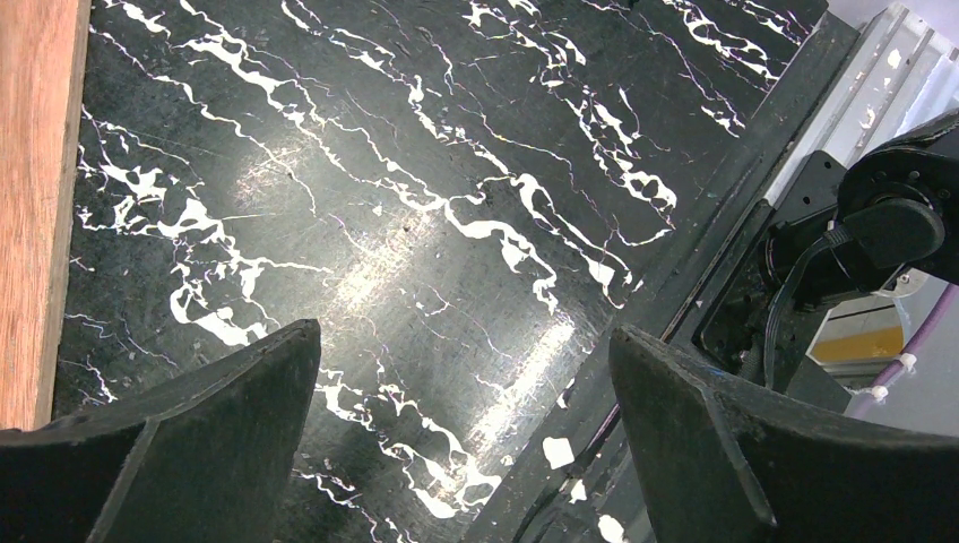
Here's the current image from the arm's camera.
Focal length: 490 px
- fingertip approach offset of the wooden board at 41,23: 0.216 m
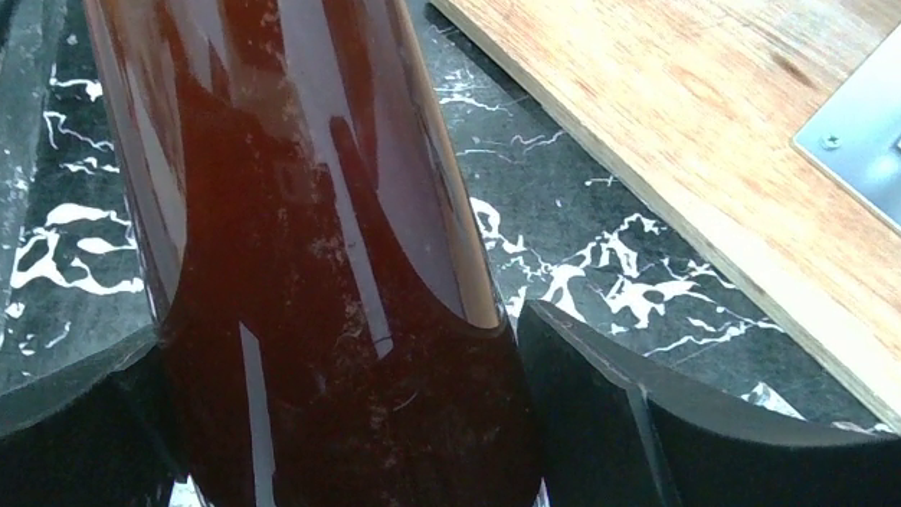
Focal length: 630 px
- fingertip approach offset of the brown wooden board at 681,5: 0.194 m
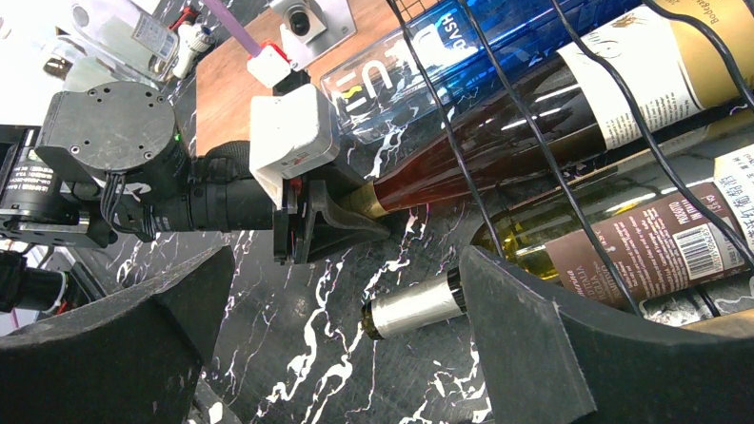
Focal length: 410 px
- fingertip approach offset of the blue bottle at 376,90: 0.204 m
